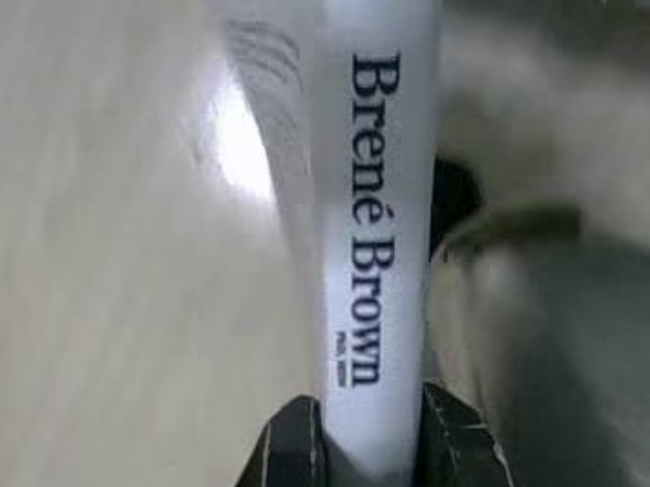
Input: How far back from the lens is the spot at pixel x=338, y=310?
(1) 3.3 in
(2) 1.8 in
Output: 1
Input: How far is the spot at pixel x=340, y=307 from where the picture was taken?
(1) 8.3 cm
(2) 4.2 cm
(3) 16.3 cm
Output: 1
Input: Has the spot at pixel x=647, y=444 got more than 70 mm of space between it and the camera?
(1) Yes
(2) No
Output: 1
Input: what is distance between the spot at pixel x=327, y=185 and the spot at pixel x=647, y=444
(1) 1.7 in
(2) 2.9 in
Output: 2
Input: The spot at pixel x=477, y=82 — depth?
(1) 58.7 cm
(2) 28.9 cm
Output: 1
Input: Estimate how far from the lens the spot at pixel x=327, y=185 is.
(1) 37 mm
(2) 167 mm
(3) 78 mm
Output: 3
